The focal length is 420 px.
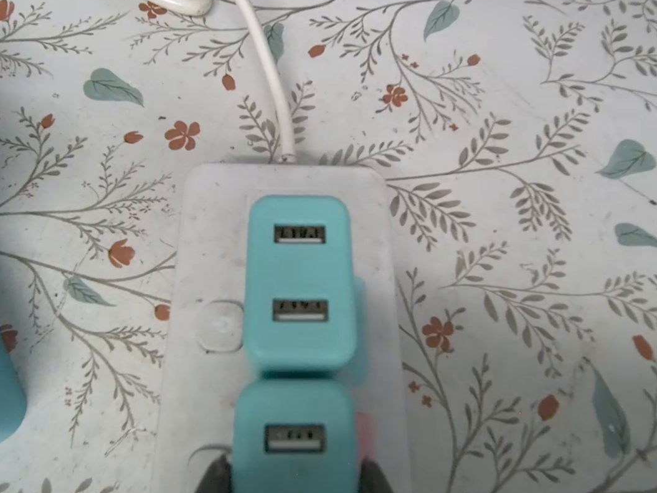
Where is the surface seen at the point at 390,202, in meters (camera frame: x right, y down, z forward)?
(0.027, -0.019, 0.195)

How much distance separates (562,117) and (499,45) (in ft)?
0.17

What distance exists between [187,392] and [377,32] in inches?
7.77

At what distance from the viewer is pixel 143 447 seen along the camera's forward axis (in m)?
0.15

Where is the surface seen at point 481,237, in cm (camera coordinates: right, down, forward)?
(6.8, -0.4, 19.4)

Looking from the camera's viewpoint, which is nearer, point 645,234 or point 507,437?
point 507,437

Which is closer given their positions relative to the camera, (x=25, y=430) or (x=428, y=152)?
(x=25, y=430)

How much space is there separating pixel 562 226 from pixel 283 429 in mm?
168

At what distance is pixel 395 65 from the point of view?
0.739 ft

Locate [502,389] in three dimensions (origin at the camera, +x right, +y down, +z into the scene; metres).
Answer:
(0.068, 0.052, 0.171)

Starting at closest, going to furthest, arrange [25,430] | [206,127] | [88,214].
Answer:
[25,430] < [88,214] < [206,127]

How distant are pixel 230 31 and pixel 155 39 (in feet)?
0.13

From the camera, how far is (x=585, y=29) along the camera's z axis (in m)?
0.25

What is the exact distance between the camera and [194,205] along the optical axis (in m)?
0.15

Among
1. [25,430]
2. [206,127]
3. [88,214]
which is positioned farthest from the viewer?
[206,127]

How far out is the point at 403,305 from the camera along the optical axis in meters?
0.18

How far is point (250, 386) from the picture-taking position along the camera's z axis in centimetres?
9.0

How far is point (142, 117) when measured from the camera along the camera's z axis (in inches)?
7.74

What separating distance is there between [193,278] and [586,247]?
172 mm

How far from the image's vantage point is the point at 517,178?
0.21m

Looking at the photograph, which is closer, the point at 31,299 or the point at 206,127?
the point at 31,299

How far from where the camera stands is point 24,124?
0.19 m

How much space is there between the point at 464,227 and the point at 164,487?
0.497 feet
